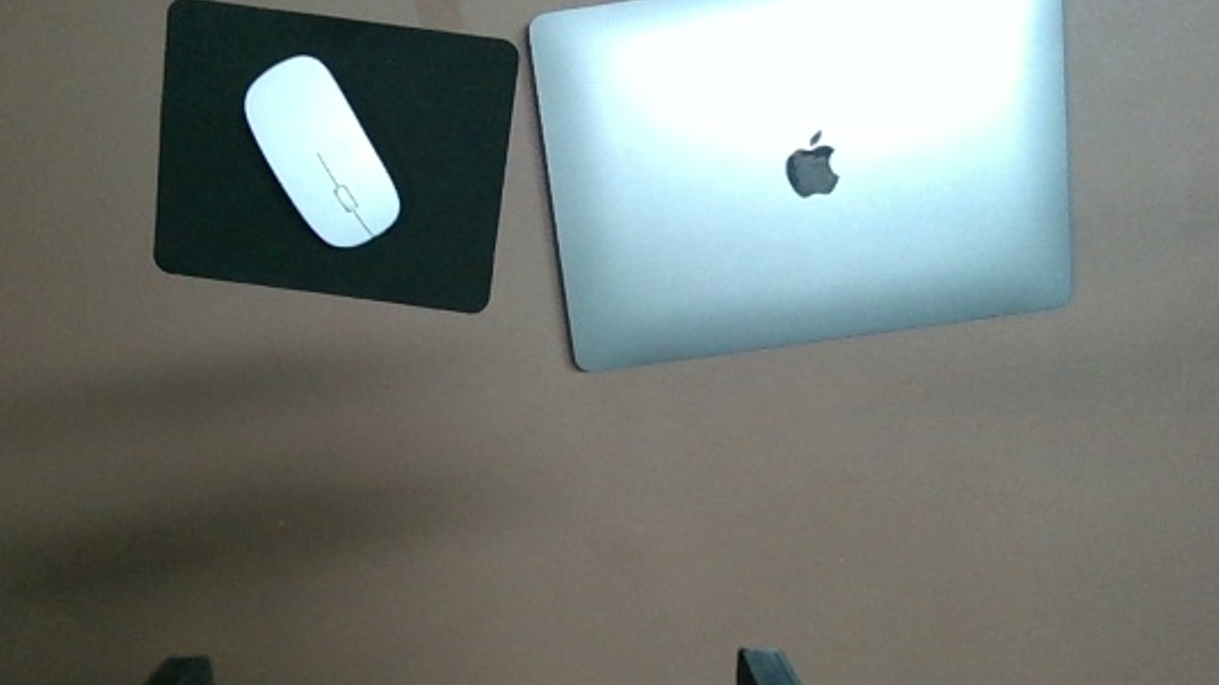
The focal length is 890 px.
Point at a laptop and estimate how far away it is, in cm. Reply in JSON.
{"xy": [806, 158], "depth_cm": 51.6}
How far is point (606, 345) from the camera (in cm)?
53.9
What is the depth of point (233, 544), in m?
0.572
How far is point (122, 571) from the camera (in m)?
0.576
